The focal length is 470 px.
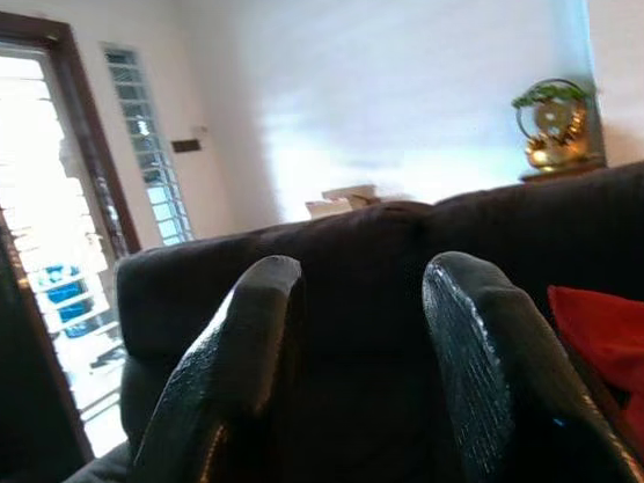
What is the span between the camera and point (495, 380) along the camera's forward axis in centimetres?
6.2

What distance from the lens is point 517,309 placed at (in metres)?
0.067

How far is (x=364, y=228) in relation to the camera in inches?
27.90

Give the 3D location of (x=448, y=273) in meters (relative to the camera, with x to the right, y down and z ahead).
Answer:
(0.024, 0.006, 0.087)

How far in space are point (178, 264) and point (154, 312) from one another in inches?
4.10

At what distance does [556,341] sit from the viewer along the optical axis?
2.49 inches

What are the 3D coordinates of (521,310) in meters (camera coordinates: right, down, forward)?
(0.029, 0.010, 0.067)

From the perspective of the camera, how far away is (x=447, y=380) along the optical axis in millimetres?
80

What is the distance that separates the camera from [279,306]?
7.7 cm

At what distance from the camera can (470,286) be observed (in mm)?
77

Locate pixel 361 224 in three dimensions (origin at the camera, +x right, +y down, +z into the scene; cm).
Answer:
(6.2, -2.7, 71.9)

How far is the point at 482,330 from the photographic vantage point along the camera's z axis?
68 mm

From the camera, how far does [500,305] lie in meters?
0.069

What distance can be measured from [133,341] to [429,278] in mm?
925
